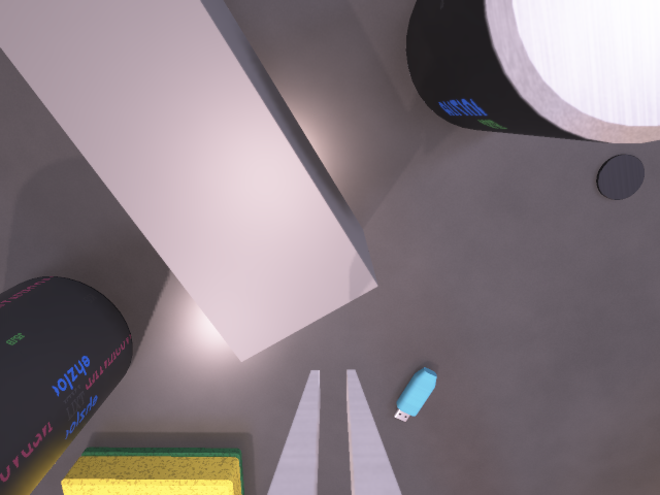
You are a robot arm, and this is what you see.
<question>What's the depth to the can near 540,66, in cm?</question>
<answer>Around 9 cm</answer>
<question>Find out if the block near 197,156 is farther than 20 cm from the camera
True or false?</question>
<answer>False</answer>
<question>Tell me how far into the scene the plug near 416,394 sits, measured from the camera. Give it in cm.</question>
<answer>Around 24 cm</answer>
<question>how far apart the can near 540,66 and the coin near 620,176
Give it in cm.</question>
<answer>Around 15 cm</answer>
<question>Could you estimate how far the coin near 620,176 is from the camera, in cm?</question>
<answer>Around 21 cm</answer>
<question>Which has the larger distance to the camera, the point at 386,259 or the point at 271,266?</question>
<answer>The point at 386,259</answer>
